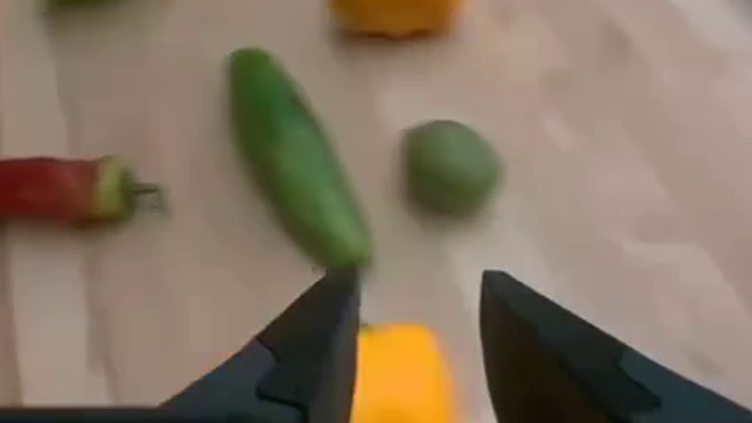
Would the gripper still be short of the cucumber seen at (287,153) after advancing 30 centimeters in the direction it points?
No

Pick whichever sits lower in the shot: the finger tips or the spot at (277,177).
The finger tips are lower in the shot.

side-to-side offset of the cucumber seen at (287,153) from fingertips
Something like 5.8 centimeters left.

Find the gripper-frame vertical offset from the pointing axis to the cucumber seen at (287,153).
You'd move 3.4 centimeters down.

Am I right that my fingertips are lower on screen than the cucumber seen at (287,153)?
Yes.

